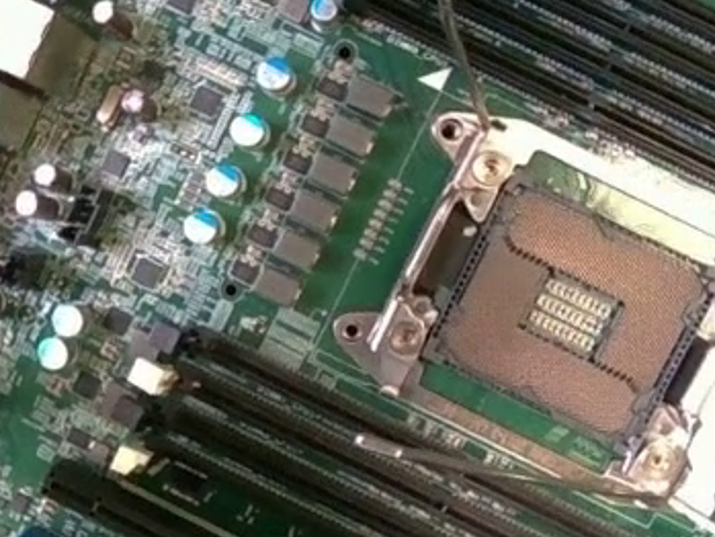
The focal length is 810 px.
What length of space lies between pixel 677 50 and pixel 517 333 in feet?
0.259

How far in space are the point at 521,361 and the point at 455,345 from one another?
0.056ft

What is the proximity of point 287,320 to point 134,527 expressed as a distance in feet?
0.213

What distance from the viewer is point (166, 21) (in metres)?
0.206

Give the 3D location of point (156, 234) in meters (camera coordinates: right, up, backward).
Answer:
(-0.052, 0.009, -0.207)

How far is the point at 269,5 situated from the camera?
0.674 feet

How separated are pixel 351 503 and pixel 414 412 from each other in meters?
0.028

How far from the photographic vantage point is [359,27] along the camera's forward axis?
0.674 feet

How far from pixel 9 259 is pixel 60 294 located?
20 mm

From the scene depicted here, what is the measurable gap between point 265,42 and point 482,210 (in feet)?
0.228

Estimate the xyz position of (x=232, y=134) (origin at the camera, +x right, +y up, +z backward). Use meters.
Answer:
(-0.031, 0.033, -0.198)

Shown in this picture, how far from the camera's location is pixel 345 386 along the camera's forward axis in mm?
207

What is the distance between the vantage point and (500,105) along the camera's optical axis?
0.205m

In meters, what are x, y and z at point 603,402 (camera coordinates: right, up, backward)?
(0.062, -0.034, -0.204)

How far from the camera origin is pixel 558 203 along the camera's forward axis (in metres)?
0.203

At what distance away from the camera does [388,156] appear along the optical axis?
0.205 metres

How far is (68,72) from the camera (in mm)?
200

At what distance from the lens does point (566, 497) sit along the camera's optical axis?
206mm
